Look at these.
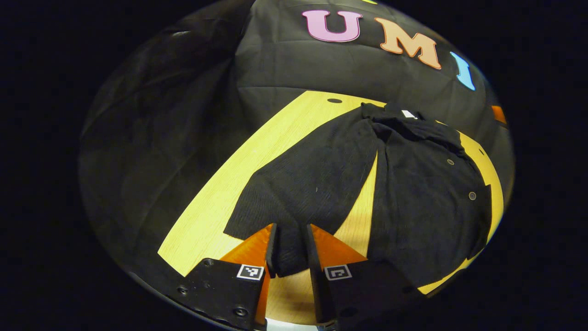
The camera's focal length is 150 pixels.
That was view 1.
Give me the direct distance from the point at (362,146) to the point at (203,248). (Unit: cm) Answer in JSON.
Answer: {"result_cm": 28.0}
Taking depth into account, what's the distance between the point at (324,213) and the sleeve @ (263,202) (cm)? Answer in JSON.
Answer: {"result_cm": 6.9}
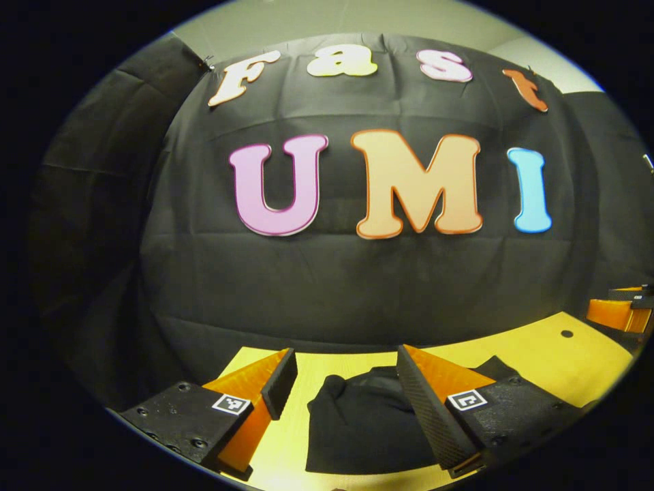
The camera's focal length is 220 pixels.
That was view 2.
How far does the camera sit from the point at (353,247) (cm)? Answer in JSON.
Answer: {"result_cm": 54.3}
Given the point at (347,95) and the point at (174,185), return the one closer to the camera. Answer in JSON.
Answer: {"result": "point at (347,95)"}
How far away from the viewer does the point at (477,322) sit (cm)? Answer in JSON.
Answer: {"result_cm": 48.8}
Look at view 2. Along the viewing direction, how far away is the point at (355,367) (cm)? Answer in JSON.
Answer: {"result_cm": 42.4}
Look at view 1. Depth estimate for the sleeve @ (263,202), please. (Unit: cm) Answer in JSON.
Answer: {"result_cm": 15.7}
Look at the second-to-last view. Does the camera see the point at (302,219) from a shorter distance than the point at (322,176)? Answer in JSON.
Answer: {"result": true}
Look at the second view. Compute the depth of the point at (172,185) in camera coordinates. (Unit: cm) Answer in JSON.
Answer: {"result_cm": 61.6}
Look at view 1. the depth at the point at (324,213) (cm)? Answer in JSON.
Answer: {"result_cm": 14.9}
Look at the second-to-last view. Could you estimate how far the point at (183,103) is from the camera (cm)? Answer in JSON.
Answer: {"result_cm": 36.0}
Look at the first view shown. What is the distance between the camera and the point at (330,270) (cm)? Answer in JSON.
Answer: {"result_cm": 6.2}
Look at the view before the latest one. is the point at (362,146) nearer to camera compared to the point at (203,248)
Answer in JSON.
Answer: {"result": false}
